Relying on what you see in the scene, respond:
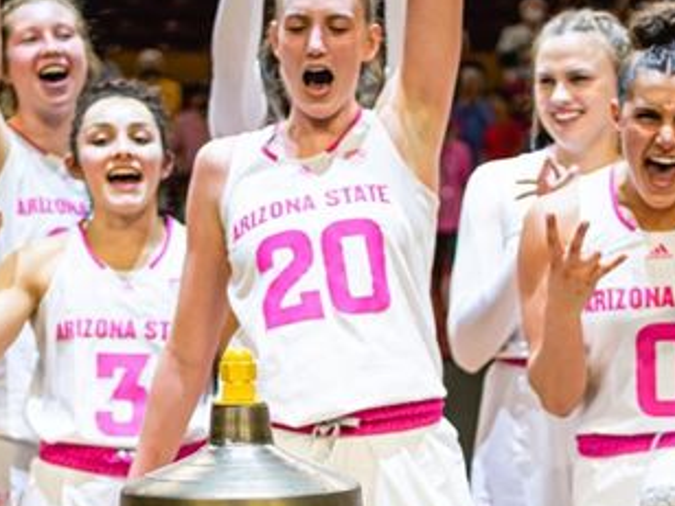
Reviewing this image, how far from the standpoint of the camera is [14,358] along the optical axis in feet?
16.1

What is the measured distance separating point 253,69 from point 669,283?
1129 mm

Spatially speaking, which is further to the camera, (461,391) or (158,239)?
(461,391)

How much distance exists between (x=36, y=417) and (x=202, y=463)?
2.75m

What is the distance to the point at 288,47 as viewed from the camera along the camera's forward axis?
409 centimetres

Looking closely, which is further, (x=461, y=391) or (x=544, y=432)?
(x=461, y=391)

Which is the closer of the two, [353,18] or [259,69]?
[353,18]

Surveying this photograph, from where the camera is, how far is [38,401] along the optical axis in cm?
462

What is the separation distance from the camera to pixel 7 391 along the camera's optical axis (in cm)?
489

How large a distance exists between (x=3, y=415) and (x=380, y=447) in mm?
1243

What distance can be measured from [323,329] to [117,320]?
749 millimetres

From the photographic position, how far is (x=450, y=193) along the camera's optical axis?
40.2 ft

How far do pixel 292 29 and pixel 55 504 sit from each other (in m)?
1.17

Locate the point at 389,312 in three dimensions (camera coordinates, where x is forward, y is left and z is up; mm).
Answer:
(3995, -98, -113)

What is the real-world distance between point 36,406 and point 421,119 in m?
1.14

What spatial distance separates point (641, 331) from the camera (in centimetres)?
435

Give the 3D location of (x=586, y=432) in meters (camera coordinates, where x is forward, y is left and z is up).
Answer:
(4.42, -0.52, -0.38)

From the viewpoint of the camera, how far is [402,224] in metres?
4.06

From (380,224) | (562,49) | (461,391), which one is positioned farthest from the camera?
(461,391)

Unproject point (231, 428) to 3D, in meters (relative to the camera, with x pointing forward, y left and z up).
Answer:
(1.89, 0.10, -0.16)

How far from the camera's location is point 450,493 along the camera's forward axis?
3992 mm

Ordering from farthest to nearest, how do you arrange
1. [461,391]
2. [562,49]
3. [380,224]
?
[461,391]
[562,49]
[380,224]

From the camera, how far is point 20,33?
16.6ft
